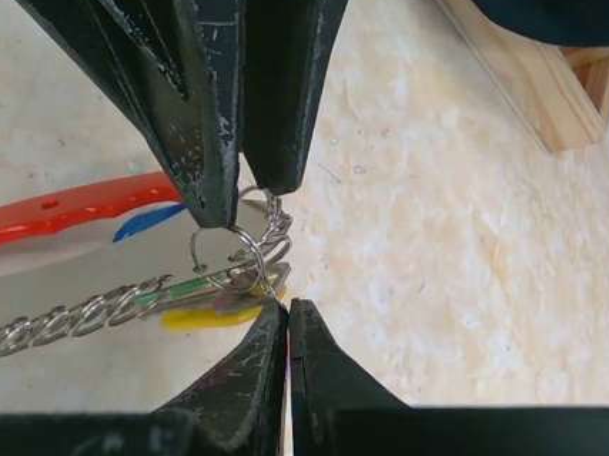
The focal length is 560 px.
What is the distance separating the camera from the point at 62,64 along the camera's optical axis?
243 mm

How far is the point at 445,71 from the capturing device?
1.381ft

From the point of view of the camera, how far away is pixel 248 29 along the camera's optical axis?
0.125m

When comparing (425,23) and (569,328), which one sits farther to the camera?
(569,328)

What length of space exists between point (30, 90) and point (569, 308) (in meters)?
0.459

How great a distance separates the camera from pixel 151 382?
0.820 feet

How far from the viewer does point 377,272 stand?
1.144ft

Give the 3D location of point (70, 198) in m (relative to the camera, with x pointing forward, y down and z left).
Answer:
(0.203, -0.011, 0.085)

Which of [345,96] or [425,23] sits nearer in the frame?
[345,96]

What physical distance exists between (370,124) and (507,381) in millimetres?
224

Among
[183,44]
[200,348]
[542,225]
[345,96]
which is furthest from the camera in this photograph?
[542,225]

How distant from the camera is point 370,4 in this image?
14.80 inches

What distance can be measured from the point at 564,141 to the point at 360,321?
27.5cm

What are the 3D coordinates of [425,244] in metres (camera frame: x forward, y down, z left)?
(0.382, 0.011, -0.083)

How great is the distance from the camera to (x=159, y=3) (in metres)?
0.103

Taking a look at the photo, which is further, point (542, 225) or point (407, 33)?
point (542, 225)

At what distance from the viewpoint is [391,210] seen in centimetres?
36.4

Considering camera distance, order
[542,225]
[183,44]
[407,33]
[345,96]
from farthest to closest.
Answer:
[542,225], [407,33], [345,96], [183,44]

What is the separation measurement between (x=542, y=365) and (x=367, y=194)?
233mm

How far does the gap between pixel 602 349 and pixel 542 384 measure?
117 mm

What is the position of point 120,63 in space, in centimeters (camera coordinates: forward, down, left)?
(12.5, -3.7, 4.1)

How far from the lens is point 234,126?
0.114 m

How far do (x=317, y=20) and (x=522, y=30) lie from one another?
302 millimetres
